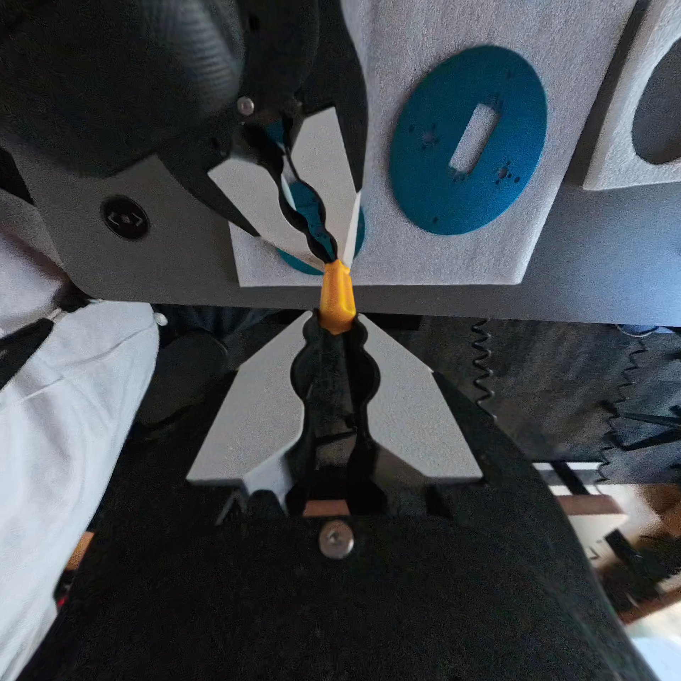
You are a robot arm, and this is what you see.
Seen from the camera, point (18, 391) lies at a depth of 0.247 metres.
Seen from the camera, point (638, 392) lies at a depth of 1.499 metres.
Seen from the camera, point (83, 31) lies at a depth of 0.035 metres.
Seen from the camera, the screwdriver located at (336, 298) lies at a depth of 0.134 metres.
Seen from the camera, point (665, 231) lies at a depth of 0.278 metres.
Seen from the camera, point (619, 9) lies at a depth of 0.184 metres.
